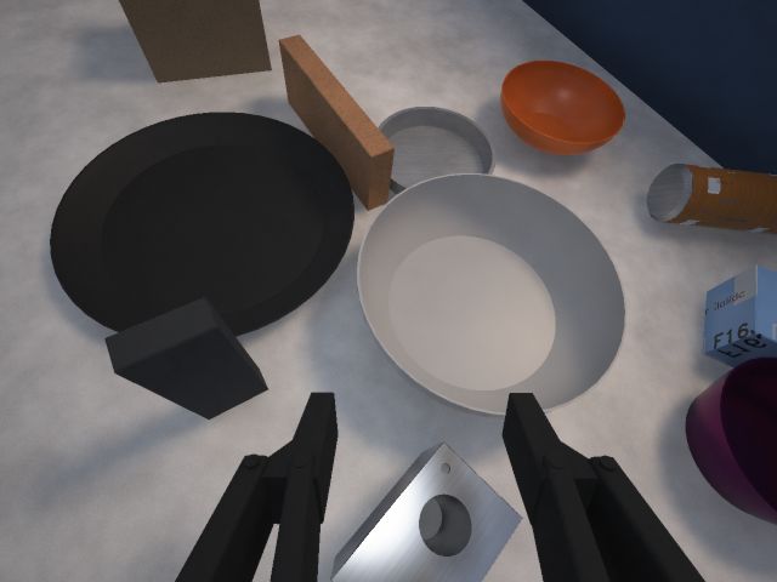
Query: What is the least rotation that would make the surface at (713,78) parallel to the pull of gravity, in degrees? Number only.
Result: 0
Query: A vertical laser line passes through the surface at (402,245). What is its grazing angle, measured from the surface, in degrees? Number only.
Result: 48
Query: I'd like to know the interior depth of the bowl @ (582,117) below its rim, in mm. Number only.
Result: 39
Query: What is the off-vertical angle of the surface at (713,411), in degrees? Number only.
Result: 12
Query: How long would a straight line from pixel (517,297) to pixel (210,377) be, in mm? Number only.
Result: 231
